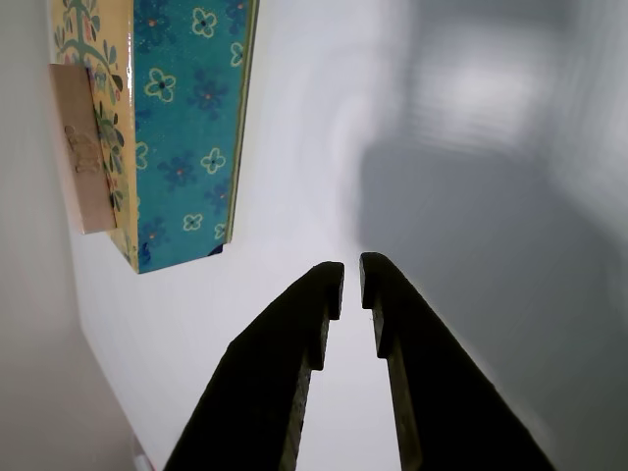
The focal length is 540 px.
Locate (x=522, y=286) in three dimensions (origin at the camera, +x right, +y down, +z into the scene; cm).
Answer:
(4.9, 1.6, 14.9)

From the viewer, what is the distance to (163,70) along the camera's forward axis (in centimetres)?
18.1

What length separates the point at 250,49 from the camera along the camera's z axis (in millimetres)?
215

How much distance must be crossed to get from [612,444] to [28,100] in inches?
25.87

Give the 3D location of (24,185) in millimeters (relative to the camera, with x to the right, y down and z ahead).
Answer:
(-412, -58, 551)

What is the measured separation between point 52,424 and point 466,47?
780 millimetres

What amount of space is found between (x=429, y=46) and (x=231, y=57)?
9.2 cm

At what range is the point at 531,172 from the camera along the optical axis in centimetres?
13.9

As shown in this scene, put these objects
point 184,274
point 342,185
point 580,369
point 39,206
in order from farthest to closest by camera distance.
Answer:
point 39,206 → point 184,274 → point 342,185 → point 580,369

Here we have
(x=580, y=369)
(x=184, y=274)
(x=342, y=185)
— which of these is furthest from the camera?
(x=184, y=274)

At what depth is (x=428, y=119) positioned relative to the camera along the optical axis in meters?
0.161

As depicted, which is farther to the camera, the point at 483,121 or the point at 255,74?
the point at 255,74

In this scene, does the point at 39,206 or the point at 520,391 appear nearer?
the point at 520,391

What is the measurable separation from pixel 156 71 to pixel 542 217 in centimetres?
14.1

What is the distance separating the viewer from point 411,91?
0.163m

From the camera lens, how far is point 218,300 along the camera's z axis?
283 mm

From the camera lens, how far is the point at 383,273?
0.105 meters

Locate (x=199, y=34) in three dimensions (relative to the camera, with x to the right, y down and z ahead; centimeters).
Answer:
(-5.9, -7.6, 18.7)

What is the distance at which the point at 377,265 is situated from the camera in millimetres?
109

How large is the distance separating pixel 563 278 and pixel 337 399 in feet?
0.393

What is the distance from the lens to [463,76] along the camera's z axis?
0.147 metres

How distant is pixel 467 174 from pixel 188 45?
0.375ft
